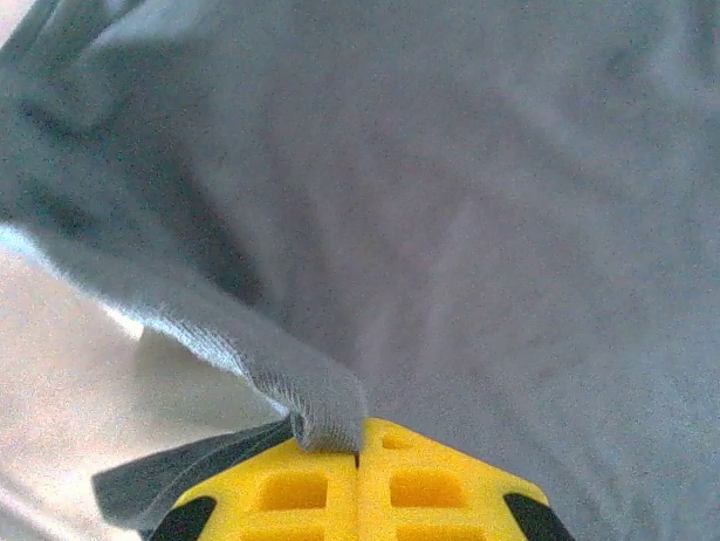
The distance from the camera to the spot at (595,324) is 27.9 cm.
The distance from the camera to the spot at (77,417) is 21.5 cm.
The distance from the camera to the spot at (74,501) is 23.1 cm.
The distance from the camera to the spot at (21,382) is 20.2 cm.
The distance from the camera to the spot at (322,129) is 19.6 cm.
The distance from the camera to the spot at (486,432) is 28.8 cm.
